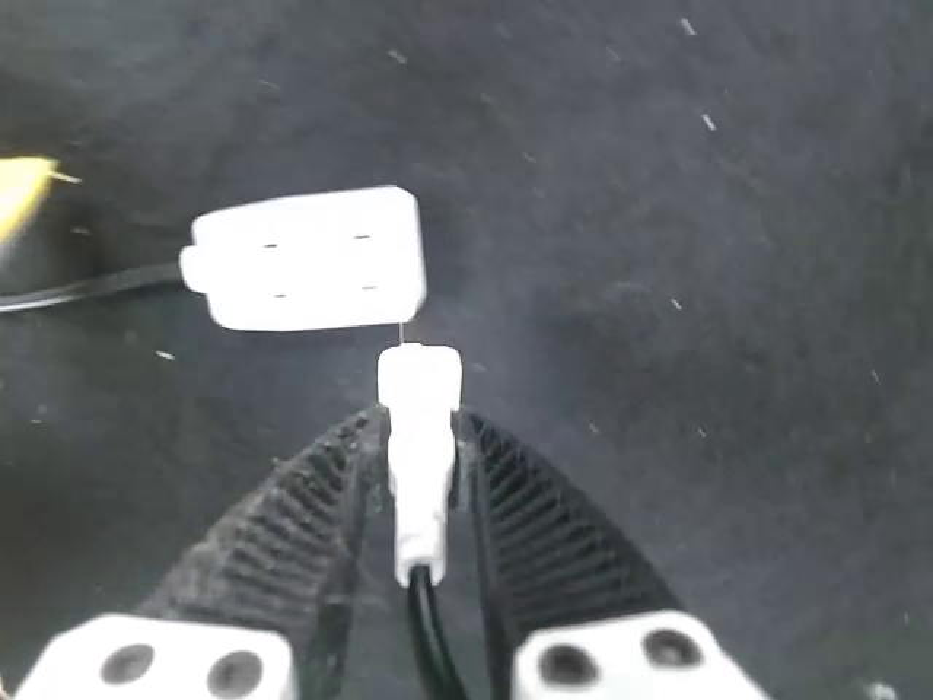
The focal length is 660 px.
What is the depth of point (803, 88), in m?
0.155
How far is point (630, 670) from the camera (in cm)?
7.3
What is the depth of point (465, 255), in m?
0.170
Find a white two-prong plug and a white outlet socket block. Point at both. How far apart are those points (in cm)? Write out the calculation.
White two-prong plug: at (419, 382), depth ≈ 13.5 cm
White outlet socket block: at (309, 258), depth ≈ 14.9 cm
Gap in the image plane ≈ 3.7 cm
Depth gap = 14.9 − 13.5 = 1.4 cm
Total distance = √(gap in the image plane² + depth gap²) = √(3.7² + 1.4²) = 4.0 cm
